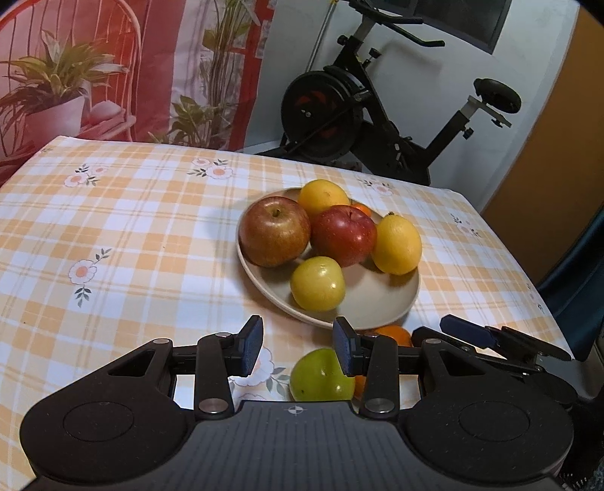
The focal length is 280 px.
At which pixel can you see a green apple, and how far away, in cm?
[321, 374], 16.9 cm

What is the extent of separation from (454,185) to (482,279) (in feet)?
3.70

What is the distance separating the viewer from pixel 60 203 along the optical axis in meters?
0.26

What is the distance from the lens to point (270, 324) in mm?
234

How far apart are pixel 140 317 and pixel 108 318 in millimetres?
29

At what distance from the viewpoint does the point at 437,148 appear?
99.8 cm

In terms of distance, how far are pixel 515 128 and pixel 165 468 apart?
1515 mm

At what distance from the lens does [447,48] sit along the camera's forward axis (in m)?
0.93

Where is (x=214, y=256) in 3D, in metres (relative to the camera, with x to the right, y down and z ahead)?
(-0.080, 0.001, 0.270)

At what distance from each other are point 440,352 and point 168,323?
0.20 metres

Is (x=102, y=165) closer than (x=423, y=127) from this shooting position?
Yes

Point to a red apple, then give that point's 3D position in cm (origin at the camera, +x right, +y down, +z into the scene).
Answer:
[344,235], at (4.4, -1.9, 25.2)

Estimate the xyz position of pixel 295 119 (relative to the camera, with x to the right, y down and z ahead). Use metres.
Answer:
(-0.003, -0.709, 1.359)

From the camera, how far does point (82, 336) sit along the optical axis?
0.17 m

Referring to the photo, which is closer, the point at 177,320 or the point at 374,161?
the point at 177,320

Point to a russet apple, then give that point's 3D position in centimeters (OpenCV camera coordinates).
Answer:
(275, 232), at (-1.7, -1.9, 23.4)

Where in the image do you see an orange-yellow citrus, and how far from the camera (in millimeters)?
(323,197), 292 millimeters

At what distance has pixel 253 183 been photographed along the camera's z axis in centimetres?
37.8

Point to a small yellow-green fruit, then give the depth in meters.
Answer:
[318, 283], 0.223 meters

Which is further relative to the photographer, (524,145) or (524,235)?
(524,235)

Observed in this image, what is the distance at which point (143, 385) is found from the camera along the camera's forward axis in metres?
0.06

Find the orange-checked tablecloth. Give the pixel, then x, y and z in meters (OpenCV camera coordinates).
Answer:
(132, 234), at (-0.172, -0.023, 0.261)

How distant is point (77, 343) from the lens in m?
0.17
